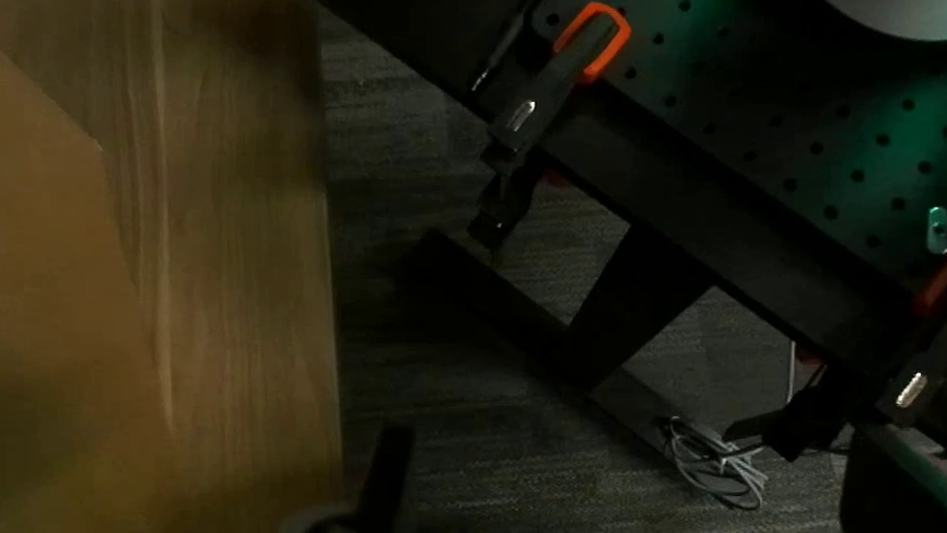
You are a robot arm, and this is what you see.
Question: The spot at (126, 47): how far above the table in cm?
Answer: 0.0 centimetres

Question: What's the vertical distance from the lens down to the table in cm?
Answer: 52.7 centimetres

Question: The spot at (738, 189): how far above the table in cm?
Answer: 13.2 centimetres

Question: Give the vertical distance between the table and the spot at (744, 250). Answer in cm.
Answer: 12.9 centimetres

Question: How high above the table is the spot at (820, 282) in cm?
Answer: 13.0 centimetres

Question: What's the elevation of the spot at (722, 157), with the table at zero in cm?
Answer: 13.9 centimetres

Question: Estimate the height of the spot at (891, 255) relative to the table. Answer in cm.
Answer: 14.2 centimetres

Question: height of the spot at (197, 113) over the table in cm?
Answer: 0.0 centimetres

